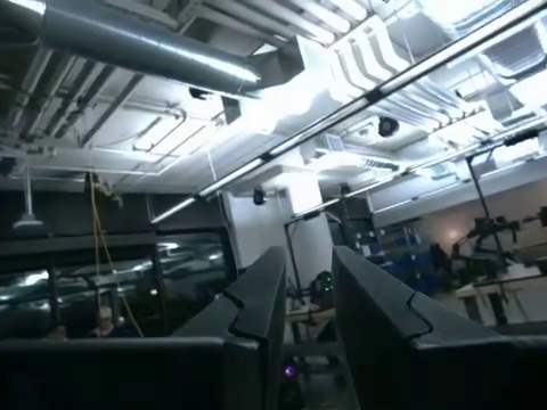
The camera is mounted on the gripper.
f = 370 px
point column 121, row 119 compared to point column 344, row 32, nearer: Point column 344, row 32.
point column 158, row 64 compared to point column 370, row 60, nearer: Point column 158, row 64.
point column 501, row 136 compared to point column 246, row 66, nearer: Point column 246, row 66.
